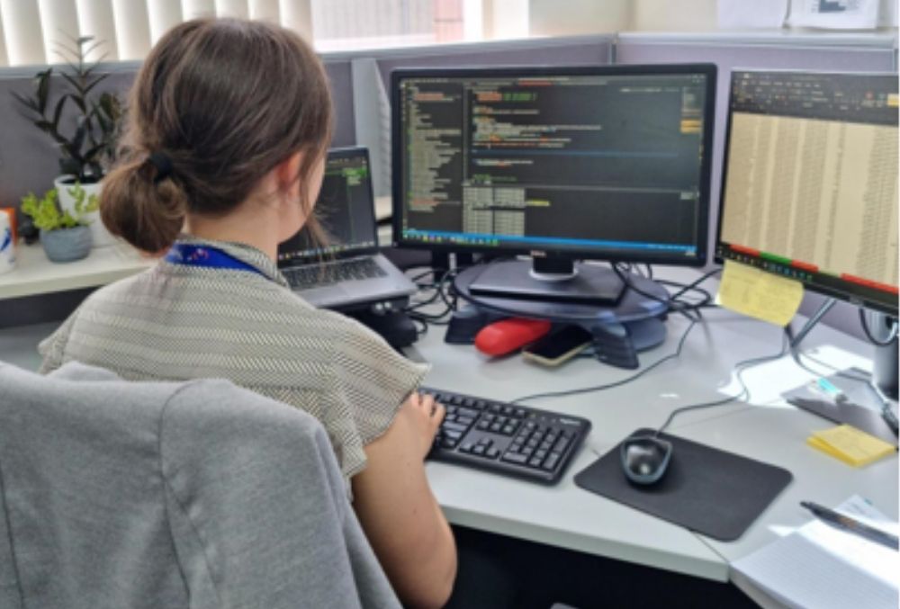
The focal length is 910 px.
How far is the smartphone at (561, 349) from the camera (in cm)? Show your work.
Edges: (532, 363), (584, 329)
True size across the line of sight ≈ 9.8 cm
Size in the image = √((584 - 532)² + (363 - 329)²) = 62 px
Depth = focal length × true size / size in the image = 910 × 9.8 / 62 = 143.8 cm
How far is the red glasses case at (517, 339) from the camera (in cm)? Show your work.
Edges: (474, 346), (551, 323)
True size across the line of sight ≈ 12.7 cm
Size in the image = √((551 - 474)² + (346 - 323)²) = 80 px
Depth = focal length × true size / size in the image = 910 × 12.7 / 80 = 144.5 cm
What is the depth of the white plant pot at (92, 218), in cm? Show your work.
Edges: (57, 176), (113, 243)
True size across the line of sight ≈ 14.3 cm
Size in the image = √((113 - 57)² + (243 - 176)²) = 87 px
Depth = focal length × true size / size in the image = 910 × 14.3 / 87 = 149.6 cm
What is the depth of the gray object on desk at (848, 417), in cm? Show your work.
Edges: (788, 395), (897, 434)
True size across the line of sight ≈ 15.5 cm
Size in the image = √((897 - 788)² + (434 - 395)²) = 116 px
Depth = focal length × true size / size in the image = 910 × 15.5 / 116 = 121.6 cm
